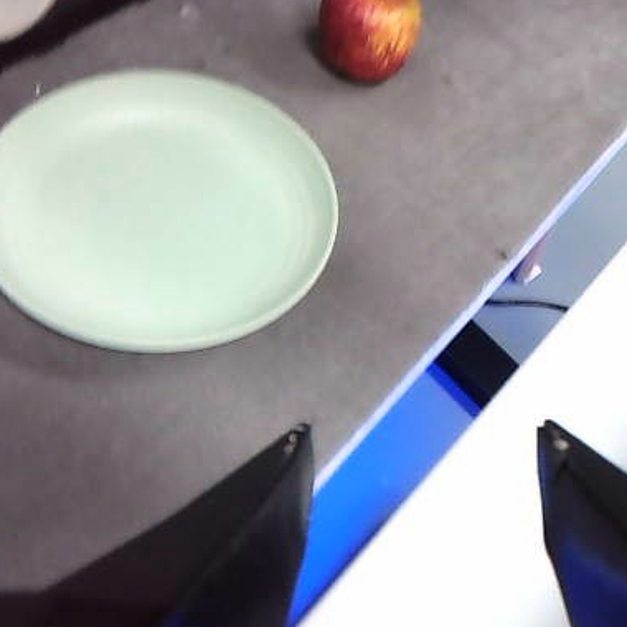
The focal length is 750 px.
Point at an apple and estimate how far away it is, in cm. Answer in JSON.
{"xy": [368, 10], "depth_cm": 51.6}
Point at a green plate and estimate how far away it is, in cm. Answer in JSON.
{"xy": [155, 208], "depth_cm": 45.4}
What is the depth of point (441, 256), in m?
0.494
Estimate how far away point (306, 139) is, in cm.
48.7
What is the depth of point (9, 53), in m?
0.484
